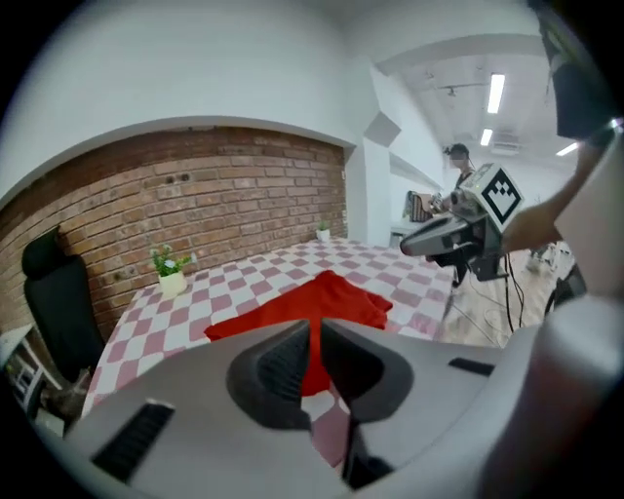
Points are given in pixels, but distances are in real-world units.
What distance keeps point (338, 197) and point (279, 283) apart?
0.861m

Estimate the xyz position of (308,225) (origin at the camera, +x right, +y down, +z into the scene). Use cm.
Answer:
(-2.9, -15.6, 97.6)

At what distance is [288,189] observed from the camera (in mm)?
832

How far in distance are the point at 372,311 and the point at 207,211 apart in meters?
0.760

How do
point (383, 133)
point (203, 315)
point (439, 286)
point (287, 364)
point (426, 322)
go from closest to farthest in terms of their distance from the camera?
point (287, 364)
point (426, 322)
point (203, 315)
point (439, 286)
point (383, 133)

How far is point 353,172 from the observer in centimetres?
103.1

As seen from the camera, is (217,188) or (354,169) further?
(354,169)

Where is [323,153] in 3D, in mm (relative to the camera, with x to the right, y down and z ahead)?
(73, -673, 928)

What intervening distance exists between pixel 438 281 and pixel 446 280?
1.35 inches

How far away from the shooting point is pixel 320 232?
952mm

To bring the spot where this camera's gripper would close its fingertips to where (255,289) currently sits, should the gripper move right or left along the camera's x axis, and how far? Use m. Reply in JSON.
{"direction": "left", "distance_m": 0.196}

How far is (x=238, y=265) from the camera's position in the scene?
2.180 feet

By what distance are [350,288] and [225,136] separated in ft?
2.808

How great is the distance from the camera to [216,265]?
0.666 m

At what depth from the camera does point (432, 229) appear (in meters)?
0.212

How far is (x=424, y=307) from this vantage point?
1.008ft

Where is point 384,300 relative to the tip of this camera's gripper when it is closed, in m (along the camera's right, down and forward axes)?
(0.166, 0.073, 0.216)

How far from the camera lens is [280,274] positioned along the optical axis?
55.9 centimetres

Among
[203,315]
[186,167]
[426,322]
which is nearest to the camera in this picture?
[426,322]

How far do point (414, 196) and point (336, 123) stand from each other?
1.355m

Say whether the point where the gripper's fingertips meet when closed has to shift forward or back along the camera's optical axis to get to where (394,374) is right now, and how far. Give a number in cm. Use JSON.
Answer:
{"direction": "back", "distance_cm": 7.0}

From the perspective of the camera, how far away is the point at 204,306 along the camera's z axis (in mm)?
369

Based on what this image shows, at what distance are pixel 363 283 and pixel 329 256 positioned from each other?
270mm

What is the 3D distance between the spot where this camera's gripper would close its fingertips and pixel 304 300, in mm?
242

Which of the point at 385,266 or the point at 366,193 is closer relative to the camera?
the point at 385,266

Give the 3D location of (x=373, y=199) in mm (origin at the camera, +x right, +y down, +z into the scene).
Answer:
(472, -384, 1058)

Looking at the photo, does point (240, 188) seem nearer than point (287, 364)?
No
